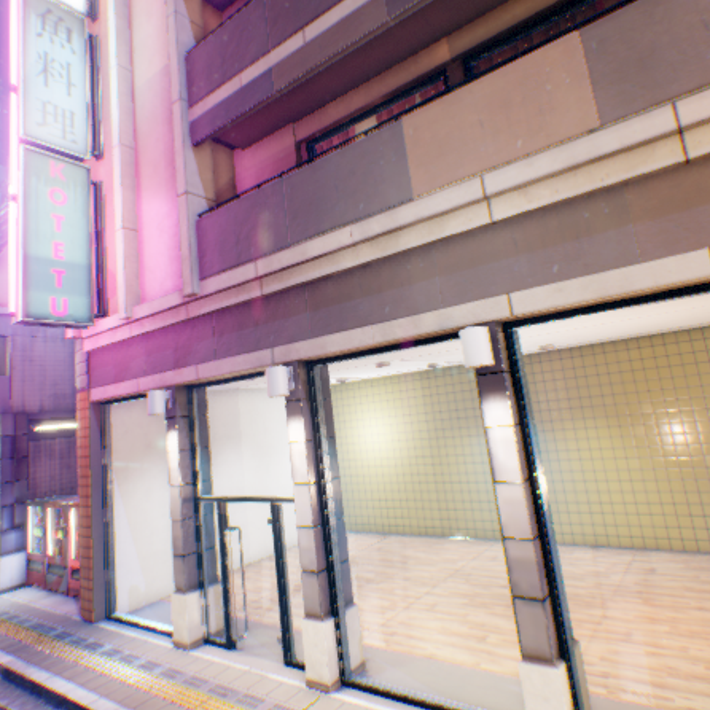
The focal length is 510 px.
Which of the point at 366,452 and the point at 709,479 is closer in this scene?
the point at 709,479

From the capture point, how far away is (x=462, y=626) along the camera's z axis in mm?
8400

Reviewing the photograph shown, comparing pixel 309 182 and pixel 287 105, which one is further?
pixel 287 105

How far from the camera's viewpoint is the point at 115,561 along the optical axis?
34.1 ft

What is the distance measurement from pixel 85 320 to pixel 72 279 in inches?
32.9

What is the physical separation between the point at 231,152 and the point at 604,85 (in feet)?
22.9

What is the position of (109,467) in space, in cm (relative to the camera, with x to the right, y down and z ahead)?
(-514, 230, 1046)

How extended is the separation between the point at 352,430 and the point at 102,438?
290 inches

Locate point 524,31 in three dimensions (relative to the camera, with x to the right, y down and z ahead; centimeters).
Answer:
(229, -442, 679)

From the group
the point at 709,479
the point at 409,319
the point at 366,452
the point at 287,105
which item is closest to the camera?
the point at 409,319

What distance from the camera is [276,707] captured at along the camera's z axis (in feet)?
21.3

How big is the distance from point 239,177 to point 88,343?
469 cm

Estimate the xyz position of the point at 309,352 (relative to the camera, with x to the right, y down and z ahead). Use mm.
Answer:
(-654, -56, 7088)

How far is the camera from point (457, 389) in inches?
544

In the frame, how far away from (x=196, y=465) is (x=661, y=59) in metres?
8.38

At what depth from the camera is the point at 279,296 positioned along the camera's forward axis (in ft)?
24.4

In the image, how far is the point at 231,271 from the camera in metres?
7.76

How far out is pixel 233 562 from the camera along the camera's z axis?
42.1ft

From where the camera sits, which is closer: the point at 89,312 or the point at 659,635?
the point at 659,635

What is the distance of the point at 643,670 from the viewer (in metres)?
6.72

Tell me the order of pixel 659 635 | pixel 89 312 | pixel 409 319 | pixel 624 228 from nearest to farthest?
1. pixel 624 228
2. pixel 409 319
3. pixel 659 635
4. pixel 89 312

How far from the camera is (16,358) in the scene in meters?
13.5

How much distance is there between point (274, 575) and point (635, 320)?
30.0 ft
